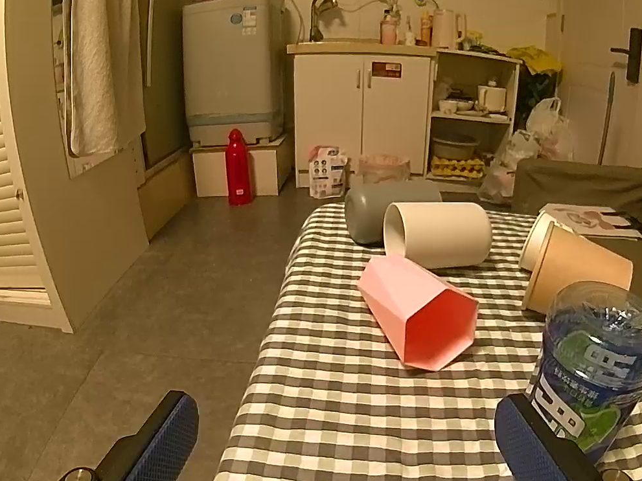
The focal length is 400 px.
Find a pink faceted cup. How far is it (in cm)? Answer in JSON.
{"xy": [419, 311], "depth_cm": 25.3}
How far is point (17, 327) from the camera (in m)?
1.04
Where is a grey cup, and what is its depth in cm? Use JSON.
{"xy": [370, 210], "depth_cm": 42.2}
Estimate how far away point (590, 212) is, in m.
1.09
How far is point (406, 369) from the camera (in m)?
0.28
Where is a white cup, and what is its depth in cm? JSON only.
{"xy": [440, 234], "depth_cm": 37.0}
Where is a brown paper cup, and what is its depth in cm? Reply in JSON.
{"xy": [576, 264], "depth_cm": 28.9}
